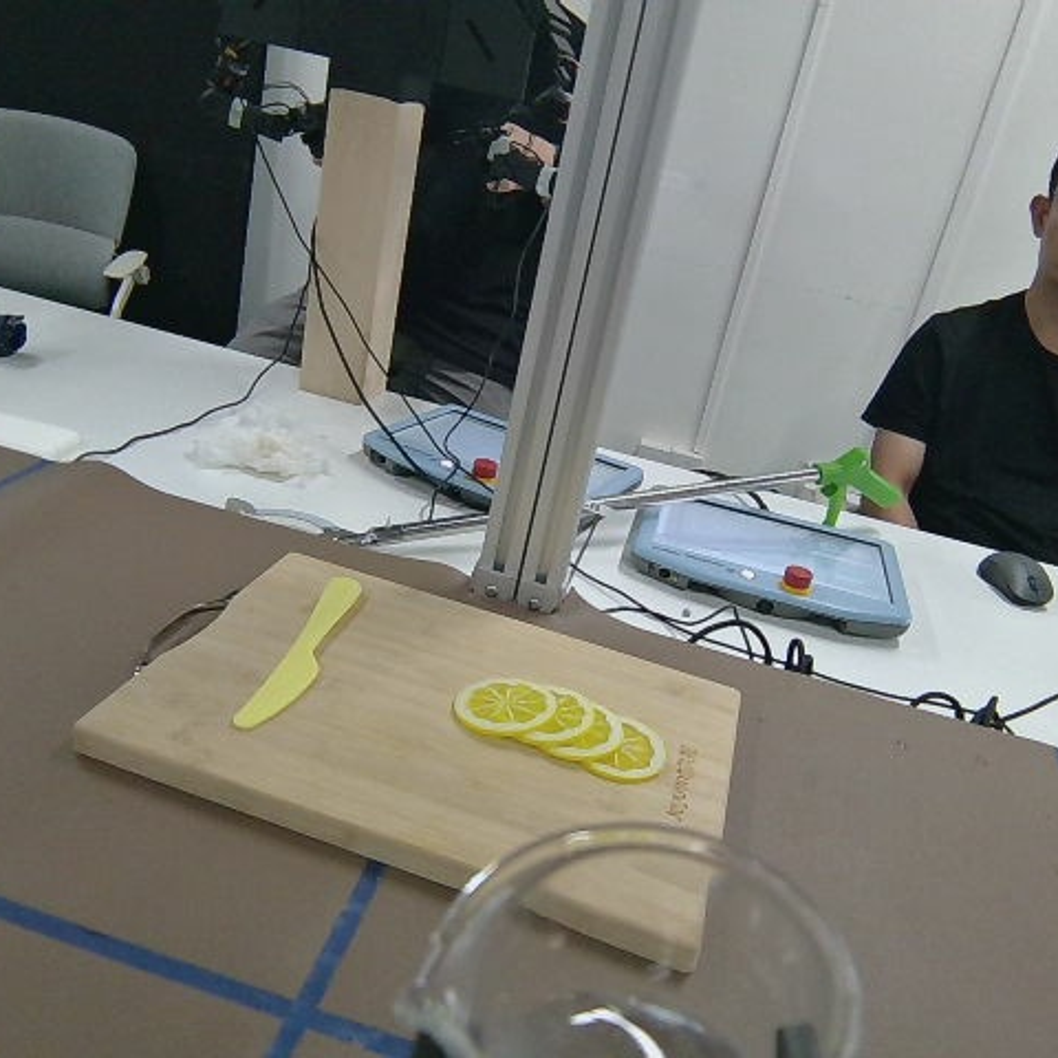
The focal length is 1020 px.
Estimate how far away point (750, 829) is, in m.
0.57
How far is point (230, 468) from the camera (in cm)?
111.8
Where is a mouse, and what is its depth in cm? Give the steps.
Position in the image: (1023, 583)
Endpoints: (991, 553), (1047, 602)
Span in the image = √((1047 − 991)² + (602 − 553)²) = 74 px
Physical span ≈ 9.1 cm
Depth = focal length × physical span ÷ span in the image = 1020 × 9.1 ÷ 74 = 125.4 cm
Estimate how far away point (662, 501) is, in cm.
116.7
